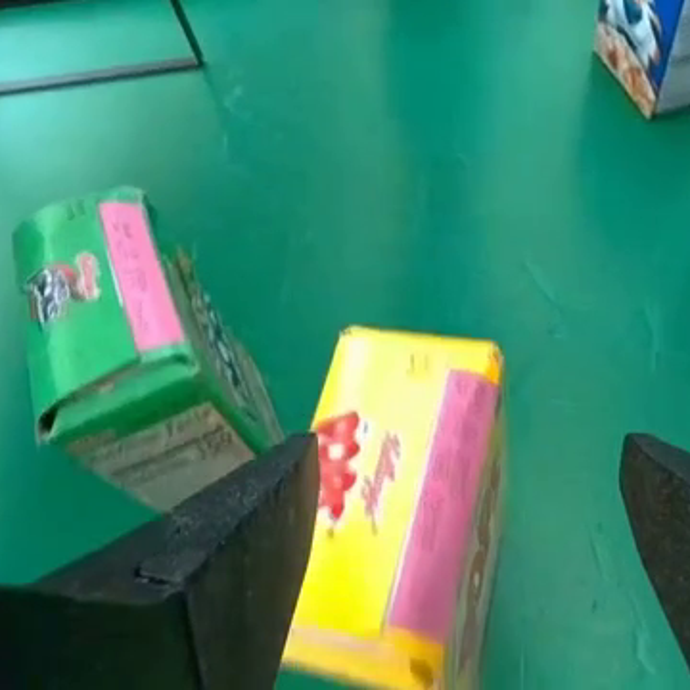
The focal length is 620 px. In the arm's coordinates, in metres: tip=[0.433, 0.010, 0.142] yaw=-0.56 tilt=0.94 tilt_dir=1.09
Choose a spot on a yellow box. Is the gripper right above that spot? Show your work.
Yellow box: pixel (395, 503)
Where the gripper would land: (476, 494)
Offset right in the image ≈ -0.015 m
Offset up in the image ≈ -0.002 m
Image right, in the arm's axes = (cos(yaw), sin(yaw)) = (cos(-0.56), sin(-0.56)) = (0.847, -0.531)
Image up, in the arm's axes = (-sin(yaw), cos(yaw)) = (0.531, 0.847)
Move = offset right * image right + offset up * image up = -0.015 * (0.847, -0.531) + (-0.002) * (0.531, 0.847) = (-0.014, 0.006) m
Goal = tip + move = (0.433, 0.010) + (-0.014, 0.006) = (0.419, 0.016) m
Length of the move = sqrt((-0.014)^2 + 0.006^2) = 0.015 m
Lined up (within 0.02 m)? 0.015 < 0.02, so yes
